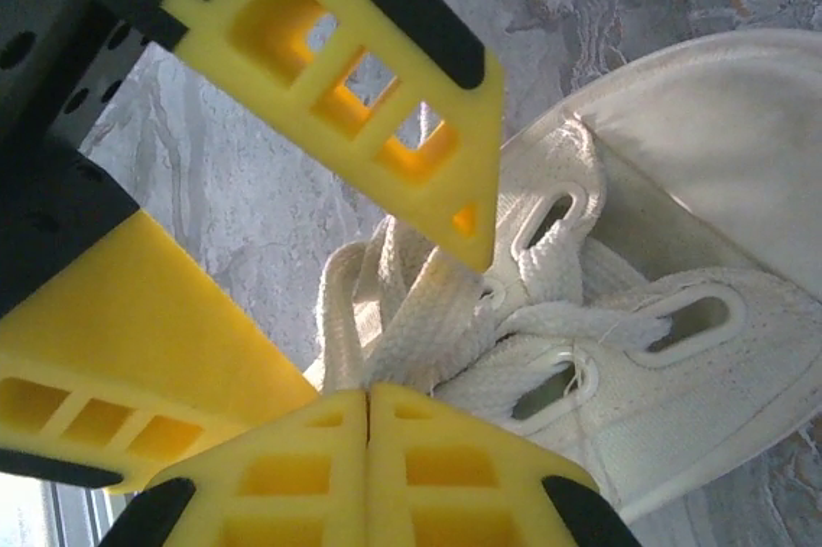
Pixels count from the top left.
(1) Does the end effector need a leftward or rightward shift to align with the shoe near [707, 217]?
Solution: right
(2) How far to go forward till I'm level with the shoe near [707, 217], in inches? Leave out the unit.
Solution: 1.4
